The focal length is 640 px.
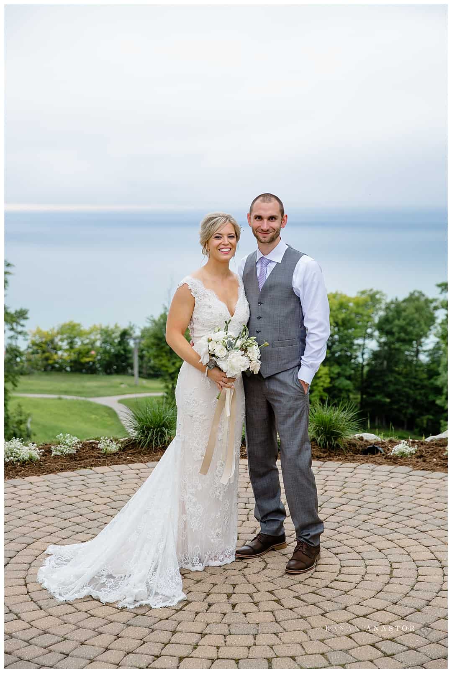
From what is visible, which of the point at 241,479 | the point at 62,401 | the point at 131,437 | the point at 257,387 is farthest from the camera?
the point at 62,401

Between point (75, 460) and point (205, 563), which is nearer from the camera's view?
point (205, 563)

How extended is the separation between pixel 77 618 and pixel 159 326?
8.48 meters

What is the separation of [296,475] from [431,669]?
4.58 feet

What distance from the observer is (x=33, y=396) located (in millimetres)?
19625

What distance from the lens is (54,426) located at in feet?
53.0

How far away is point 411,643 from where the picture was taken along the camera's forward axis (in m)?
3.36

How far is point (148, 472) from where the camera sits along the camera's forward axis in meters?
6.39

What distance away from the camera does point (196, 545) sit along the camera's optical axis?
4297 millimetres

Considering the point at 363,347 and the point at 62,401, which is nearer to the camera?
the point at 62,401

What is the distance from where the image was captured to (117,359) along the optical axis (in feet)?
68.0

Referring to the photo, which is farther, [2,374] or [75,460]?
[75,460]

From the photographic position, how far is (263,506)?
15.0ft

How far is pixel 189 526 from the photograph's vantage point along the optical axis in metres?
4.29

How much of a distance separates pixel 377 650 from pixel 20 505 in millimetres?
3355

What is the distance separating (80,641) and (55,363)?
18797 mm

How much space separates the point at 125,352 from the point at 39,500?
50.1 feet

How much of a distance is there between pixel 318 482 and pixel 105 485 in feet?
6.60

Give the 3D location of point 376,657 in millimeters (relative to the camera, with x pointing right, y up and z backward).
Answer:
(759, -1624, -3232)

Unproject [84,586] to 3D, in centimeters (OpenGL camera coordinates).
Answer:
(-88, -156, -397)

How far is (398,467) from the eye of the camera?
6.56 metres

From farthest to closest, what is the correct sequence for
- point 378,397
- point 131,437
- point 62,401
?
point 378,397
point 62,401
point 131,437

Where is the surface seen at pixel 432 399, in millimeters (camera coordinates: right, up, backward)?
(7525, -2310, -23297)
